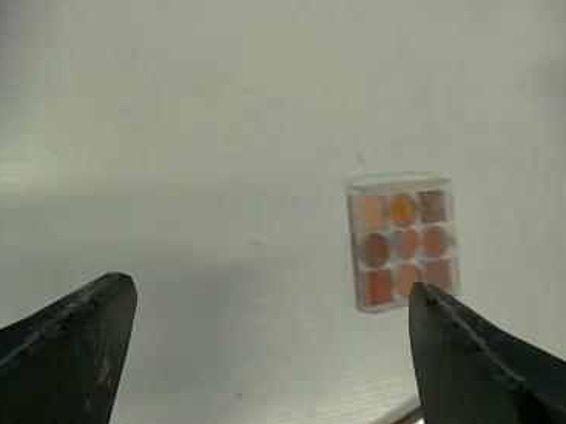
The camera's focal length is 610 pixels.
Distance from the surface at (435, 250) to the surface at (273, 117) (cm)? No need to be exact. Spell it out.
Twelve centimetres
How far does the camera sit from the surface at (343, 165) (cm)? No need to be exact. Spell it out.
Thirty-four centimetres
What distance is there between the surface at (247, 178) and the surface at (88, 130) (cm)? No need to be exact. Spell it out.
Eight centimetres
